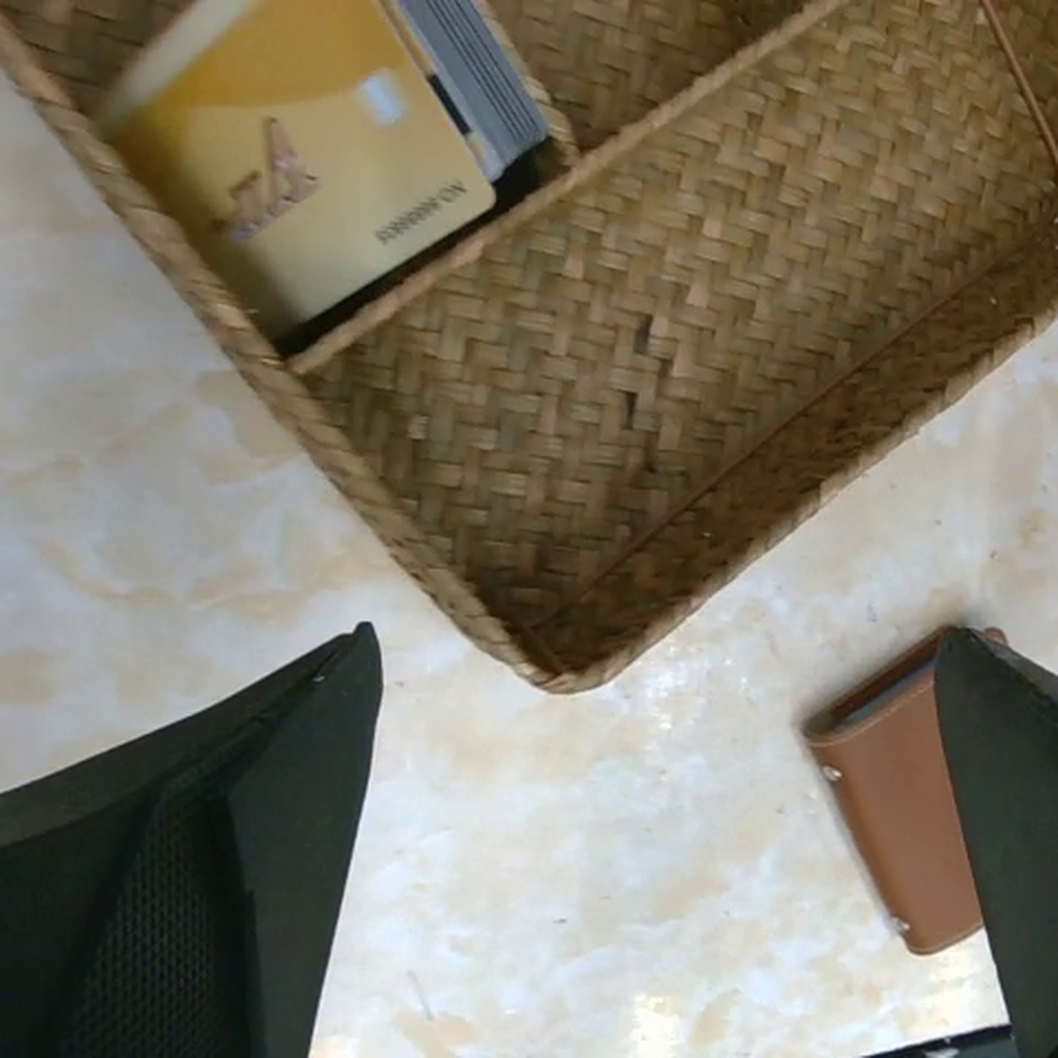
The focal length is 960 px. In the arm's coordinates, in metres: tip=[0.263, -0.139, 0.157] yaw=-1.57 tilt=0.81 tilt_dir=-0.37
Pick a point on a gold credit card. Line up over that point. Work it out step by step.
Gold credit card: at (274, 122)
Spot straight below the gripper: (484, 538)
Offset right in the image: about -0.053 m
Offset up in the image: about 0.096 m
Image right, in the arm's axes = (cos(yaw), sin(yaw)) = (cos(-1.57), sin(-1.57)) = (0.001, -1.000)
Image up, in the arm's axes = (-sin(yaw), cos(yaw)) = (1.000, 0.001)
Move = offset right * image right + offset up * image up = -0.053 * (0.001, -1.000) + 0.096 * (1.000, 0.001) = (0.096, 0.053) m
Target = tip + move = (0.263, -0.139) + (0.096, 0.053) = (0.359, -0.086) m
Distance to move = sqrt(0.096^2 + 0.053^2) = 0.110 m
Lined up already (within 0.02 m)? 0.110 >= 0.02, so no
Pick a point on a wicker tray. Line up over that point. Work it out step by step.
Wicker tray: at (878, 170)
Spot straight below the gripper: (484, 538)
Offset right in the image: about 0.127 m
Offset up in the image: about 0.114 m
Image right, in the arm's axes = (cos(yaw), sin(yaw)) = (cos(-1.57), sin(-1.57)) = (0.001, -1.000)
Image up, in the arm's axes = (-sin(yaw), cos(yaw)) = (1.000, 0.001)
Move = offset right * image right + offset up * image up = 0.127 * (0.001, -1.000) + 0.114 * (1.000, 0.001) = (0.114, -0.127) m
Target = tip + move = (0.263, -0.139) + (0.114, -0.127) = (0.377, -0.266) m
Distance to move = sqrt(0.114^2 + (-0.127)^2) = 0.171 m
Lined up already (within 0.02 m)? 0.171 >= 0.02, so no
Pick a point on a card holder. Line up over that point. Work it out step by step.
Card holder: at (871, 737)
Spot straight below the gripper: (484, 538)
Offset right in the image: about 0.127 m
Offset up in the image: about -0.072 m
Image right, in the arm's axes = (cos(yaw), sin(yaw)) = (cos(-1.57), sin(-1.57)) = (0.001, -1.000)
Image up, in the arm's axes = (-sin(yaw), cos(yaw)) = (1.000, 0.001)
Move = offset right * image right + offset up * image up = 0.127 * (0.001, -1.000) + (-0.072) * (1.000, 0.001) = (-0.072, -0.127) m
Target = tip + move = (0.263, -0.139) + (-0.072, -0.127) = (0.191, -0.266) m
Distance to move = sqrt((-0.072)^2 + (-0.127)^2) = 0.146 m
Lined up already (within 0.02 m)? 0.146 >= 0.02, so no
